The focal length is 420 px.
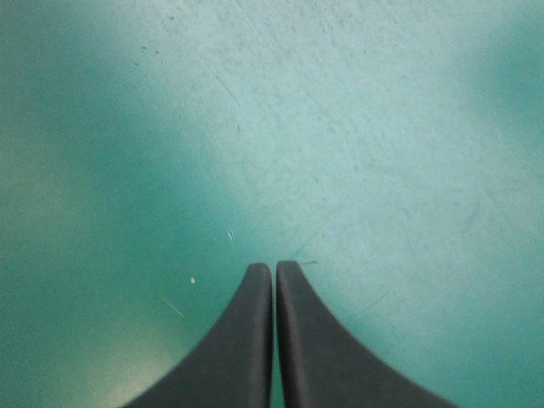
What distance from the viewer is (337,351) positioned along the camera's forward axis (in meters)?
0.074

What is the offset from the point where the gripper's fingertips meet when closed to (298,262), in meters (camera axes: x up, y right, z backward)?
(-0.016, 0.017, -0.133)

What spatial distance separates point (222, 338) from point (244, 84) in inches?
8.92

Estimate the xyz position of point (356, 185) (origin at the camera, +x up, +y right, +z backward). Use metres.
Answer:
(-0.002, 0.055, -0.262)

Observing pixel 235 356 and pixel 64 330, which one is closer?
pixel 235 356

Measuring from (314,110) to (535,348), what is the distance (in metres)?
0.185

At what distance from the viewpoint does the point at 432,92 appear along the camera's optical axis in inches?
10.70

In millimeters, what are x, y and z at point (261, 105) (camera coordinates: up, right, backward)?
(52, -5, -280)

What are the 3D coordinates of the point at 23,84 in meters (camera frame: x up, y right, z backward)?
(0.069, -0.172, -0.298)

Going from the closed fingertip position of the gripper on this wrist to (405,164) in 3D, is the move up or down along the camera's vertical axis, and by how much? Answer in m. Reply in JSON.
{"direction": "up", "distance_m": 0.043}

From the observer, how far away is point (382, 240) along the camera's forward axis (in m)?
0.252

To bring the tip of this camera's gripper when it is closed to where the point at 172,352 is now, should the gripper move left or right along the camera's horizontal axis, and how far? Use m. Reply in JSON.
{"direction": "left", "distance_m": 0.057}

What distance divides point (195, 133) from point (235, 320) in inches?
8.14

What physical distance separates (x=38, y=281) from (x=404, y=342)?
0.222 m

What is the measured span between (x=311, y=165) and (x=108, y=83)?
152 mm

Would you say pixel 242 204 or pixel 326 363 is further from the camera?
pixel 242 204

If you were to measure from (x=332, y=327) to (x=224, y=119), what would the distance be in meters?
0.214

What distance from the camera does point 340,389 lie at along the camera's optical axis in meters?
0.061

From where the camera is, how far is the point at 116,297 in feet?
0.844

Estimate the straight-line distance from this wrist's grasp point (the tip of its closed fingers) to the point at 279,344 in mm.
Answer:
14

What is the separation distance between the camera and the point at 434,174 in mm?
259

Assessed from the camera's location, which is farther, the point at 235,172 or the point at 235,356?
the point at 235,172

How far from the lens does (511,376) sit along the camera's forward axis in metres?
0.228

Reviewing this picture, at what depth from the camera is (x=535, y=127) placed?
0.260m

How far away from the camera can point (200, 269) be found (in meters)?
0.257
